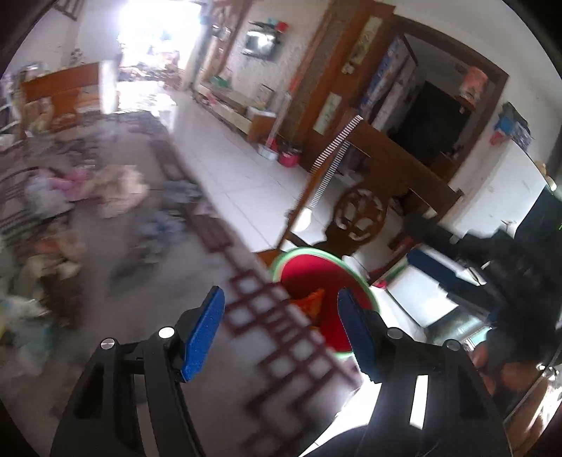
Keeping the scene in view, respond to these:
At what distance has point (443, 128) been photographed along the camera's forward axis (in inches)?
93.30

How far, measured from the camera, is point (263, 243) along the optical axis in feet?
4.467

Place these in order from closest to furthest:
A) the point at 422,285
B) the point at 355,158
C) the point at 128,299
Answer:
the point at 128,299 < the point at 422,285 < the point at 355,158

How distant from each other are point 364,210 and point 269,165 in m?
1.723

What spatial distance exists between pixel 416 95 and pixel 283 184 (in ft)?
9.451

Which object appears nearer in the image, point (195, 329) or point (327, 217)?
point (195, 329)

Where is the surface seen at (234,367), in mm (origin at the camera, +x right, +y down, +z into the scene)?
(-46, 127, 180)

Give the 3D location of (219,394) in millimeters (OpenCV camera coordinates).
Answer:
(-57, 146, 155)

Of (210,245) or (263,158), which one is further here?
(263,158)

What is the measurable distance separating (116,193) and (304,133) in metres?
2.370

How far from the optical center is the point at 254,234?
1392mm

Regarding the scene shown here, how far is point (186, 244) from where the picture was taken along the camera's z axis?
0.260m

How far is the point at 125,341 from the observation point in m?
0.152

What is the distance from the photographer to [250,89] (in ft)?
8.553

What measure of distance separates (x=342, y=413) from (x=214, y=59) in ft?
15.033

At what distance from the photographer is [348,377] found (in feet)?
0.661

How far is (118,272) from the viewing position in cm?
19.6
